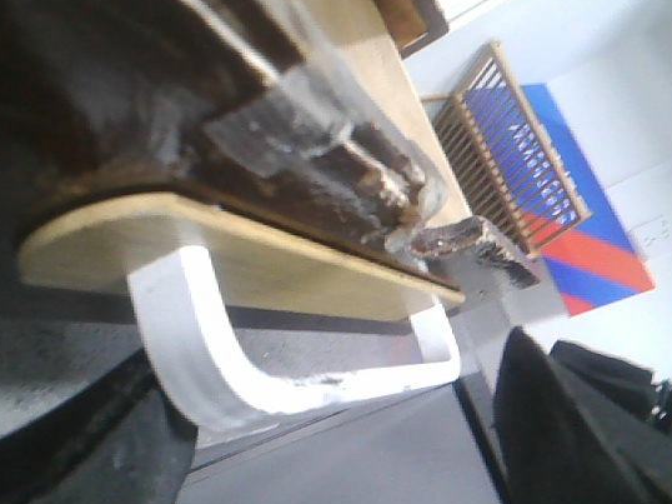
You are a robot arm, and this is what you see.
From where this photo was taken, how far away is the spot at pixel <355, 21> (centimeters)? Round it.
approx. 38 cm

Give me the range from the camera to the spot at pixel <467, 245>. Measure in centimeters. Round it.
approx. 18 cm

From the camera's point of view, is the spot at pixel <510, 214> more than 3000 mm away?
no

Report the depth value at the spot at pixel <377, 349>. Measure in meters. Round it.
approx. 0.68 m

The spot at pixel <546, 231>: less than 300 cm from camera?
yes

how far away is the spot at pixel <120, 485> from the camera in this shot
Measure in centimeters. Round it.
approx. 9 cm

